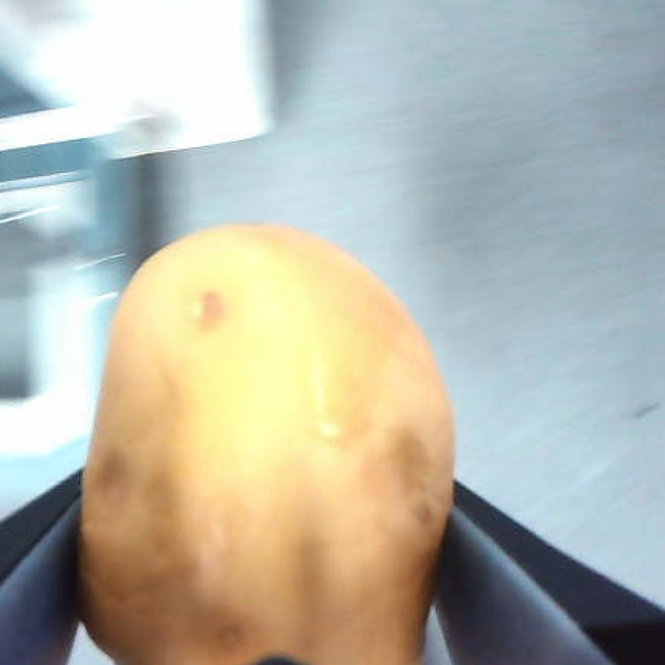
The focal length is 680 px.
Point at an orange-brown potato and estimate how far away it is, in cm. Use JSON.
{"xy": [267, 472], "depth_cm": 8.4}
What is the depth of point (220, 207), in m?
0.340
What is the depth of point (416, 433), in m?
0.096
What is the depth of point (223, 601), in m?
0.083
